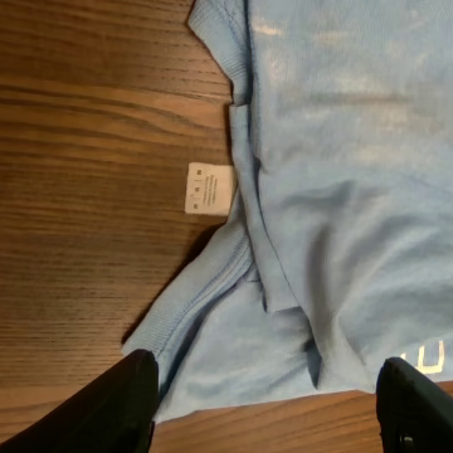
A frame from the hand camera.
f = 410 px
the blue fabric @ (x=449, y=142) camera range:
9.0 inches.
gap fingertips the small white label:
4.9 inches.
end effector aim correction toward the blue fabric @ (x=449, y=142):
Right by 3.9 inches and up by 0.6 inches.
